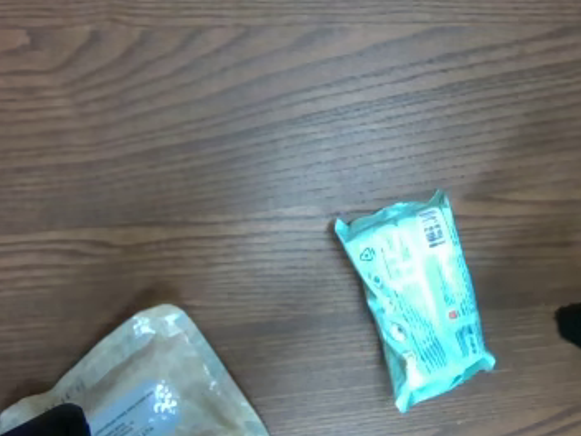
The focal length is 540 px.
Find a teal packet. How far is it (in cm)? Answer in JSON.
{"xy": [401, 241], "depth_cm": 34.6}
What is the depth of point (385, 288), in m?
0.345
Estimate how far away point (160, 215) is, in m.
0.339
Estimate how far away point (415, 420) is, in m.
0.378
